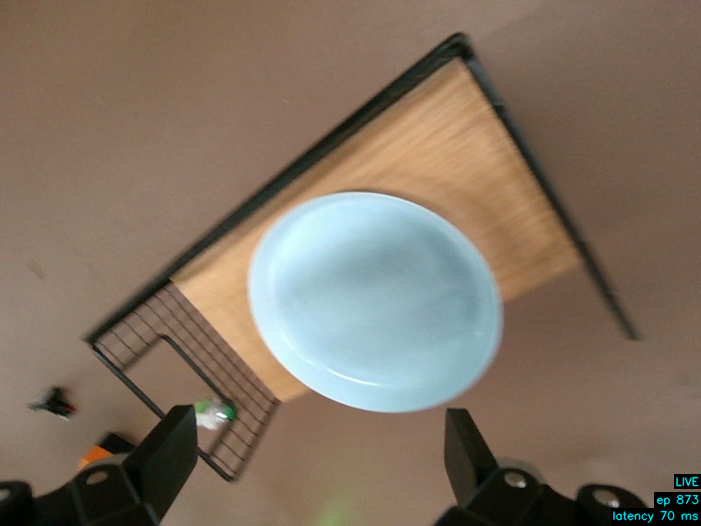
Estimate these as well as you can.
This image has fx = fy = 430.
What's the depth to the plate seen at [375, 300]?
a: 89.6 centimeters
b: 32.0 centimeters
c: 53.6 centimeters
b
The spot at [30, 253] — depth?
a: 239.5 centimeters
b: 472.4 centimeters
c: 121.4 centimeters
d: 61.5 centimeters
d
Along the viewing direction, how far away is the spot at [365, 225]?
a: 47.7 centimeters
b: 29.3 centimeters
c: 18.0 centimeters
b
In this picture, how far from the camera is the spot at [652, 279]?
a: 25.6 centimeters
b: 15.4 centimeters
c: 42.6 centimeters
c
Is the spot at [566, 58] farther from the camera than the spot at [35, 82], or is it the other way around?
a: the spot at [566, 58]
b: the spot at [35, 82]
b
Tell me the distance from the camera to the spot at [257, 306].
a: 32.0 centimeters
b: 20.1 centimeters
a
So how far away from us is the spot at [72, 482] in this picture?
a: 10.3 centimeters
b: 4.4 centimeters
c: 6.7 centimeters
a
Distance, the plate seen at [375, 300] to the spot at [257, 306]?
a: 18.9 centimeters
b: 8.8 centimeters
b
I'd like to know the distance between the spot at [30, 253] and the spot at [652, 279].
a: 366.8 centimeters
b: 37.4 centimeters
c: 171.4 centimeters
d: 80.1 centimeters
d
